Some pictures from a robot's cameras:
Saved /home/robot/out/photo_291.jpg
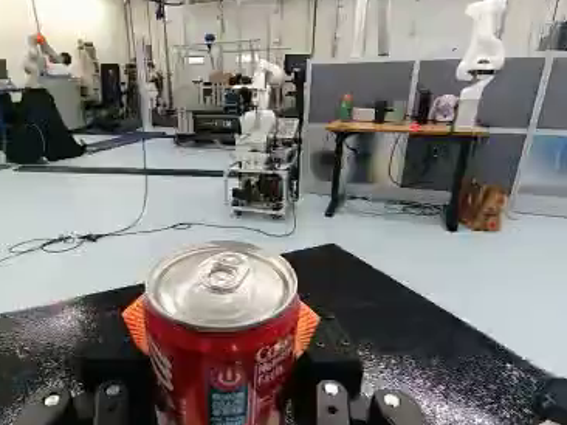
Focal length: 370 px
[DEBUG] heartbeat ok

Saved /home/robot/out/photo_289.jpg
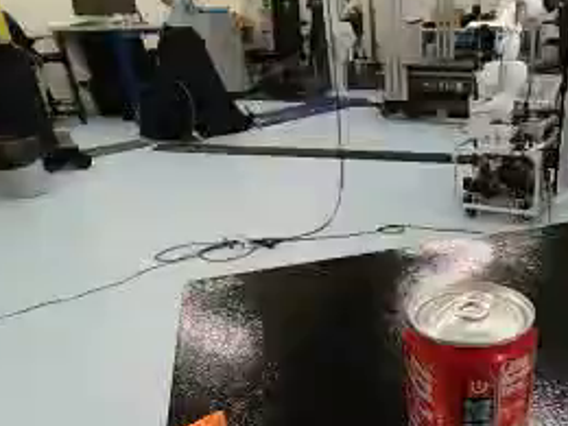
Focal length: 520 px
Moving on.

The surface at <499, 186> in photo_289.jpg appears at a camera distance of 2.89 m.
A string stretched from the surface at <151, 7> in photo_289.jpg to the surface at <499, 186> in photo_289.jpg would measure 5.76 m.
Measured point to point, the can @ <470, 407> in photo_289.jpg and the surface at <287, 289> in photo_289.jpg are 0.34 m apart.
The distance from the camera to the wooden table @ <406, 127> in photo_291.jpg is 3.01 m.
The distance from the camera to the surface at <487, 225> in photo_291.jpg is 2.99 m.
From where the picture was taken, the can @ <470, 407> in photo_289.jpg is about 0.19 m away.
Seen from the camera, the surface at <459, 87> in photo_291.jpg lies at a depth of 3.15 m.
